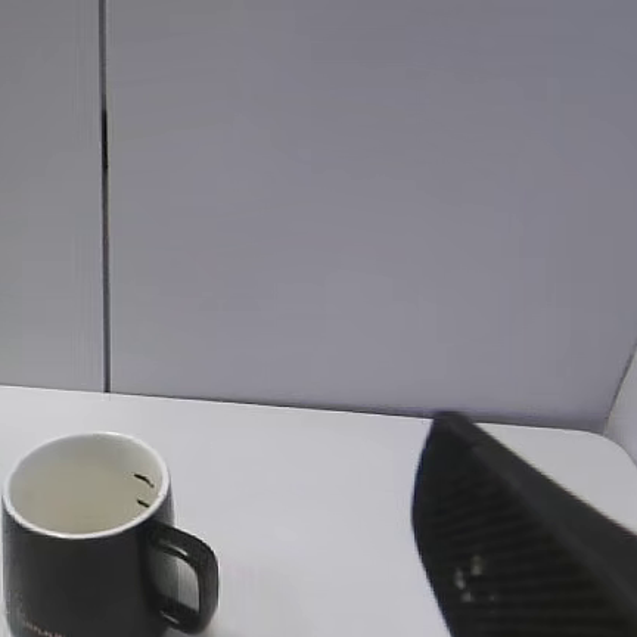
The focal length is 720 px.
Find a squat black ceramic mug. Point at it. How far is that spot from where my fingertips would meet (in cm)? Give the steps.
Where the fingertips would meet: pixel (206, 479), depth: about 12.1 cm
Squat black ceramic mug: pixel (95, 550), depth: about 31.5 cm
Ahead = object depth - fingertip depth = 31.5 - 12.1 = 19.4 cm
Right of the fingertips: about -5.0 cm
Down from the fingertips: about 7.2 cm
Distance = sqrt(ahead^2 + right^2 + down^2) = sqrt(19.4^2 + (-5.0)^2 + 7.2^2) = 21.3 cm
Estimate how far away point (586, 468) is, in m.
0.51
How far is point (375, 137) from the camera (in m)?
0.46
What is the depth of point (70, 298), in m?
0.53
